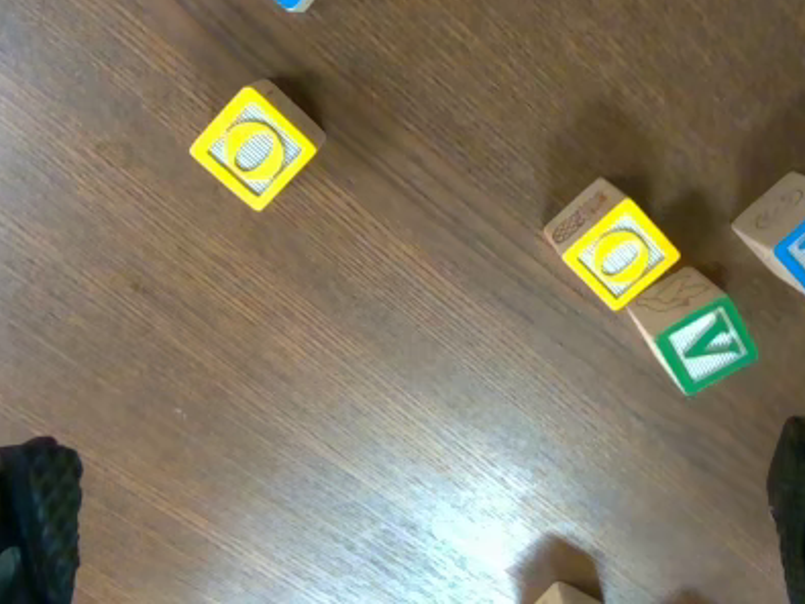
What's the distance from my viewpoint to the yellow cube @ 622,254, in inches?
The yellow cube @ 622,254 sits about 8.9 inches away.
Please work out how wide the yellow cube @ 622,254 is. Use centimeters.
Something like 4.0 centimeters.
